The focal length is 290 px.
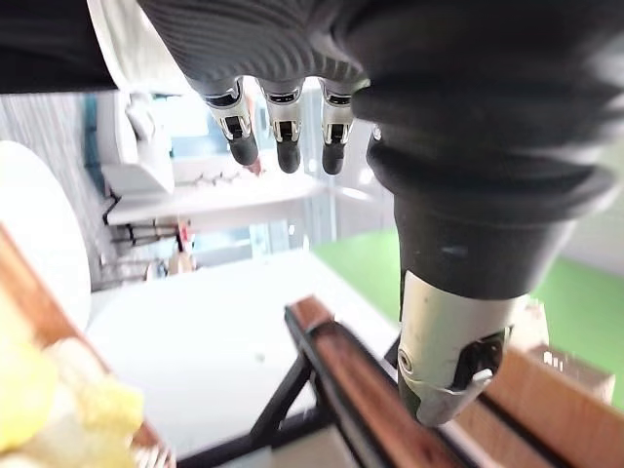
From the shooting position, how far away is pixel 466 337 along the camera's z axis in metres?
0.072

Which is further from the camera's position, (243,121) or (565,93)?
(243,121)

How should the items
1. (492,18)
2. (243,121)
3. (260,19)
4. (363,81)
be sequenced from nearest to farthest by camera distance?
1. (492,18)
2. (260,19)
3. (363,81)
4. (243,121)

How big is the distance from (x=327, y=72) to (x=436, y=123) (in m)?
0.047

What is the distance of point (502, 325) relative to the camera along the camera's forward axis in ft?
0.229

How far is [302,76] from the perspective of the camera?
0.289 feet

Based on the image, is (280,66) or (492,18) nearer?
(492,18)

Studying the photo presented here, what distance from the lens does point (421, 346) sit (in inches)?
3.14

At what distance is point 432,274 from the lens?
6.8 centimetres

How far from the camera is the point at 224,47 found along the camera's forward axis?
0.241 feet

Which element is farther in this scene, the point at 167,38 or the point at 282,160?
the point at 282,160

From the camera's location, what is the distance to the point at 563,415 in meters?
0.171

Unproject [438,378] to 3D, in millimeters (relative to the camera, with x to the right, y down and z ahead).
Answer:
(32, 37, 80)

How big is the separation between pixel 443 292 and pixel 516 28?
50 mm

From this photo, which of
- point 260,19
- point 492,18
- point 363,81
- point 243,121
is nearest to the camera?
point 492,18

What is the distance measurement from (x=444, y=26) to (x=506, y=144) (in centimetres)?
2.0

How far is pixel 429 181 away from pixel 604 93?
27 millimetres

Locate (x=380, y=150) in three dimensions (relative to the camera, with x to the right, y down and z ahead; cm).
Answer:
(1.3, -2.0, 6.4)

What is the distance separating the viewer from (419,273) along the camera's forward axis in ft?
0.233

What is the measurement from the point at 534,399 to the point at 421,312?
166 mm

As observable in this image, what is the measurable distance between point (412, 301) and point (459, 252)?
22mm

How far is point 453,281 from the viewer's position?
6.6cm

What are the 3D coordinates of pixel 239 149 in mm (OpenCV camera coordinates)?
(-48, -55, 174)
